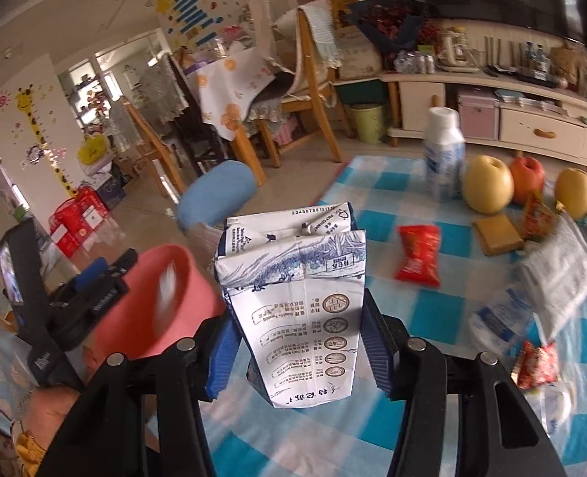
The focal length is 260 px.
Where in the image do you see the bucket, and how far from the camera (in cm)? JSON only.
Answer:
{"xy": [140, 305], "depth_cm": 38.2}

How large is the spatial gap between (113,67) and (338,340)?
5.33m

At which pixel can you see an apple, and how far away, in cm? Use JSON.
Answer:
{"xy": [487, 185], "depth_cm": 24.8}

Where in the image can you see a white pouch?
(558, 280)

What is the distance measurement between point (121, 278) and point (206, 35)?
239.8 cm

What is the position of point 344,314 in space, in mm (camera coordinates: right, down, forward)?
(22, 33, 104)

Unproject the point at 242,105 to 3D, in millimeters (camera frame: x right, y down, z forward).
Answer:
(-266, -683, 1158)

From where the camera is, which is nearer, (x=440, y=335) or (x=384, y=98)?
(x=440, y=335)

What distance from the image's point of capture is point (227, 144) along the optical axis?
54.79 inches

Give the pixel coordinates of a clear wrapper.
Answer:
(496, 321)

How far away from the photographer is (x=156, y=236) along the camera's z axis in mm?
1522

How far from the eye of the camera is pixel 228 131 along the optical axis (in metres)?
1.22

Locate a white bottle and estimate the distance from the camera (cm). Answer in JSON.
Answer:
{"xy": [444, 164], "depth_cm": 28.6}

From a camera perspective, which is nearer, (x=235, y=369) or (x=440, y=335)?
(x=440, y=335)

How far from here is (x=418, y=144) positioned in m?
1.27

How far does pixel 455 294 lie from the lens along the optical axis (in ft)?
0.75

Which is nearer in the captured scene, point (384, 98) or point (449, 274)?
point (449, 274)

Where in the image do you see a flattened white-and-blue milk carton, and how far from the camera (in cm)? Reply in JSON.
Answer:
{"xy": [301, 292], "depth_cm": 9.6}

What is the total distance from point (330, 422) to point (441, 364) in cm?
17.5

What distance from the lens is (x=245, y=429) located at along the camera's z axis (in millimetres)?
193

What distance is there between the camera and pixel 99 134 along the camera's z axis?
223.1cm

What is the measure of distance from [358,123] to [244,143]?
699 mm

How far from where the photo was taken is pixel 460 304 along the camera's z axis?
21.7cm
